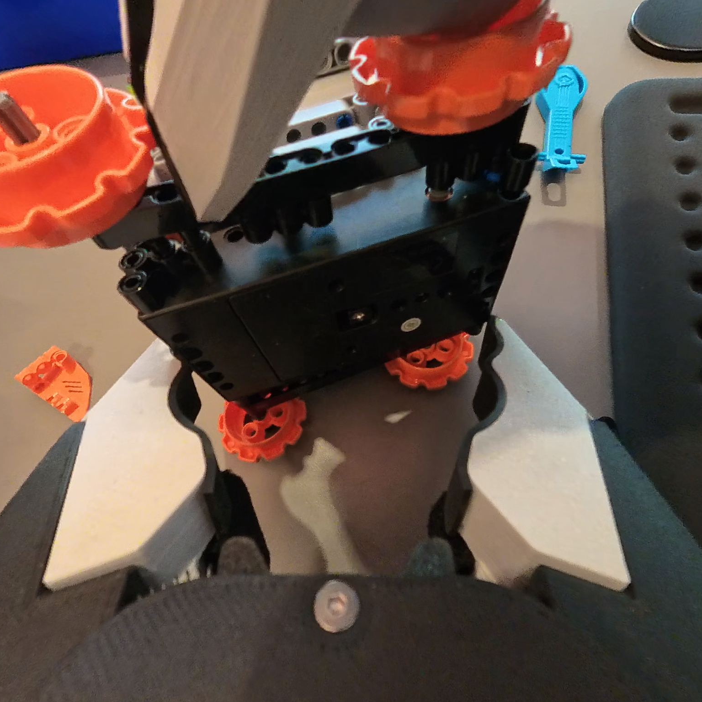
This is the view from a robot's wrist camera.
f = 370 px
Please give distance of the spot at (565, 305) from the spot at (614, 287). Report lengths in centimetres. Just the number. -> 2.1
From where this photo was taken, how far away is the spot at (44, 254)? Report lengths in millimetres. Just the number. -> 229
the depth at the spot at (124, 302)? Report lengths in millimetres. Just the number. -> 208
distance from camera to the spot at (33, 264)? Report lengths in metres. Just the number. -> 0.226
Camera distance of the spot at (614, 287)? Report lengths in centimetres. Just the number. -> 17.5
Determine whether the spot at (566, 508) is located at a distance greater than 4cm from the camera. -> Yes
